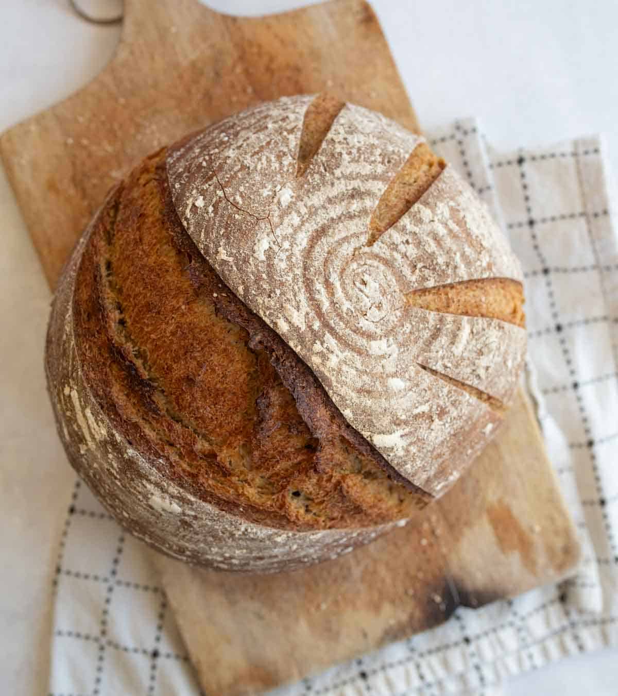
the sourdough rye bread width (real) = 22.0 centimeters.
